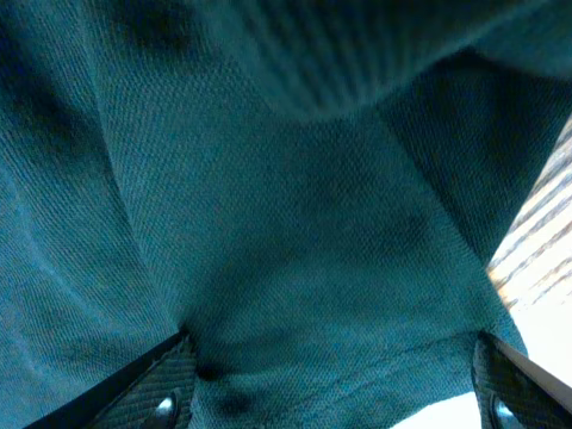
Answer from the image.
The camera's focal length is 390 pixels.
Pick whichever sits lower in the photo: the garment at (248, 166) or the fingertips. the fingertips
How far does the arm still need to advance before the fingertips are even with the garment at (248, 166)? 1.3cm
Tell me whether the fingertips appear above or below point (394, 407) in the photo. above
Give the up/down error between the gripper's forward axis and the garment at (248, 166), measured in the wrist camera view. up: 4.4cm
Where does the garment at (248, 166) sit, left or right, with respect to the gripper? left
